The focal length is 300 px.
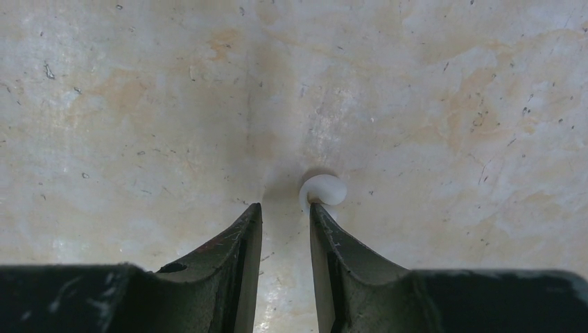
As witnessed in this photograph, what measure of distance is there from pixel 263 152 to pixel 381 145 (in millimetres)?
60

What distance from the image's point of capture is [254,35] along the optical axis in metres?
0.13

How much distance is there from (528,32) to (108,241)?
0.768 feet

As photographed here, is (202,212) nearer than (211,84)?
No

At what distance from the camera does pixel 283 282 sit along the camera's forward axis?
17.8 centimetres

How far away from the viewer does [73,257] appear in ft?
0.51

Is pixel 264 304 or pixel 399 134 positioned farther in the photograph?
pixel 264 304

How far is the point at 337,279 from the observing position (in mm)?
69

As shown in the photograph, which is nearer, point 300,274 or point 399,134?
point 399,134

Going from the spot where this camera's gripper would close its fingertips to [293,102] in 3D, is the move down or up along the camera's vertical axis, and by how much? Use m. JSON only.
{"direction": "up", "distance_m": 0.051}

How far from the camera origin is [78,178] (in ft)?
0.46

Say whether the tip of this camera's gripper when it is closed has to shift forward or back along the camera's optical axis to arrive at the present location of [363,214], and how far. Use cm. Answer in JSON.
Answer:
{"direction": "forward", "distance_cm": 2.0}

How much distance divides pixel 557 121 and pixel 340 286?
176 millimetres

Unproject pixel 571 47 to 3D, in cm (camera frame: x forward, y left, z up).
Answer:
(14.9, -14.0, 6.1)

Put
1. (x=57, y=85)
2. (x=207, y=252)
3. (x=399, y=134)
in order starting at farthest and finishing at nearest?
(x=399, y=134), (x=57, y=85), (x=207, y=252)

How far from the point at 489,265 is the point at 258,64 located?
0.19m

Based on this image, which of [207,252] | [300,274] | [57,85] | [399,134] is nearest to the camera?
[207,252]

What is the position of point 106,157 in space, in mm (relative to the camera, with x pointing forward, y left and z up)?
(138, 87, 5)

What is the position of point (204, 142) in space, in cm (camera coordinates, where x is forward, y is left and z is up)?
(14.2, 4.3, 1.2)

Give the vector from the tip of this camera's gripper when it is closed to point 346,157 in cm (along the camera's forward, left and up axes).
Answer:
(0.6, -3.1, 2.6)

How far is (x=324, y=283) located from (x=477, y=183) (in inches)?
5.10

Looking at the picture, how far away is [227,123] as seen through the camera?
14.0 cm

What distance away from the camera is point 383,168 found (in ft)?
0.52

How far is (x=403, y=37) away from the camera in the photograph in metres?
0.14

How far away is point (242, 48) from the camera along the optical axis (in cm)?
13.0

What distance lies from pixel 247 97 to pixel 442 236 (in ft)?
0.47

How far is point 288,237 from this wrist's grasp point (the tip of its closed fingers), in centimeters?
2.6
